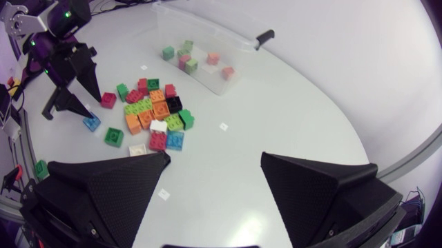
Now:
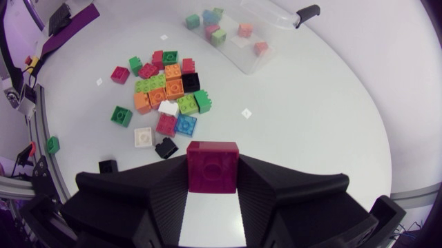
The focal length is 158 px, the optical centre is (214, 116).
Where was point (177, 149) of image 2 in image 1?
[169, 161]
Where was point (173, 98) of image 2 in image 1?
[161, 118]
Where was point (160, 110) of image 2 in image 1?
[152, 128]
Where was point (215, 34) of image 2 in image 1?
[188, 63]
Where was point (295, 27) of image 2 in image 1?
[256, 49]
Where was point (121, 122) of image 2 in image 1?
[115, 141]
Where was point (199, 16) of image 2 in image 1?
[174, 48]
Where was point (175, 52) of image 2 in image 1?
[157, 80]
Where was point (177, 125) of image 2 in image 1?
[167, 141]
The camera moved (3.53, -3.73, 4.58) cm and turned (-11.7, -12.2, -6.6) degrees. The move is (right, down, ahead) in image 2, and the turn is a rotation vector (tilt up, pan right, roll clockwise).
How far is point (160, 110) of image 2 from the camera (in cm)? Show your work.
Same point in image 1: (152, 128)
Lens distortion: too large to triangulate
Depth ~ 25.4 cm
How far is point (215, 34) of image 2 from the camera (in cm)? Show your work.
Same point in image 1: (188, 63)
Lens distortion: too large to triangulate
Depth ~ 30.3 cm
